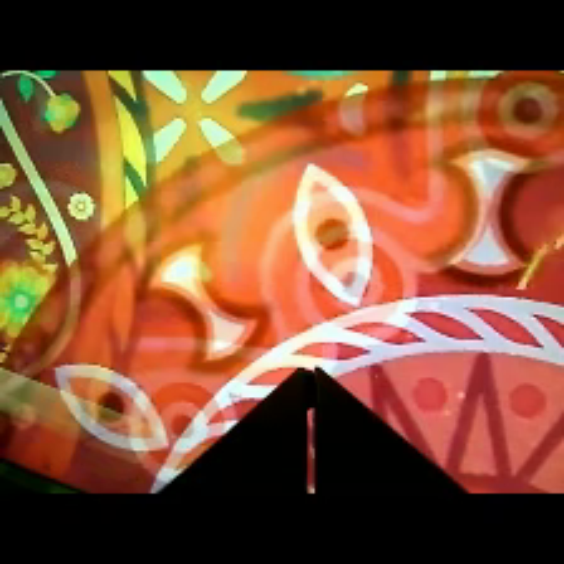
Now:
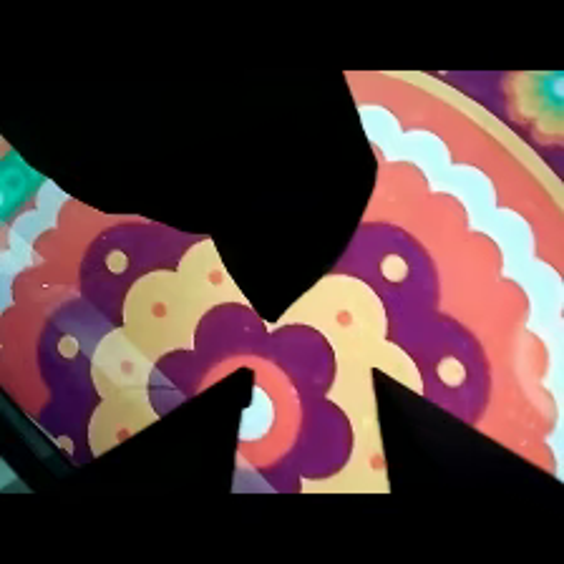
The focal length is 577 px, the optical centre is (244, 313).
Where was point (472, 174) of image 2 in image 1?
[230, 79]
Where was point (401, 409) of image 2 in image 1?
on the gripper
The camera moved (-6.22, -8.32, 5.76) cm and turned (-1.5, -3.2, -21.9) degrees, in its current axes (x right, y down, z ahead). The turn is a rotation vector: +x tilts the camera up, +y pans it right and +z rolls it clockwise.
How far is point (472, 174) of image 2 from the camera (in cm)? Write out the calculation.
In image 1: (230, 79)
Lens distortion: small
With the camera's turn undone = (230, 79) rotated by (1.5, 3.2, 21.9) degrees = (354, 78)
Parallax in x = 354 − 472 = -118 px
Pixels from centre = 354 − 244 = 110 px
Depth = (focal length × move right − pixels from centre × move ahead) / parallax = (577 × (-6.22) − 110 × 5.76) / (-118) = (-3588.94 − 633.6) / (-118) = -4222.54 / (-118) = 35.8 cm
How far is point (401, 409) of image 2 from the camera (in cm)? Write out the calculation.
In image 1: it moves with the camera, so can't triangulate
Depth by eye ≈ 13.7 cm
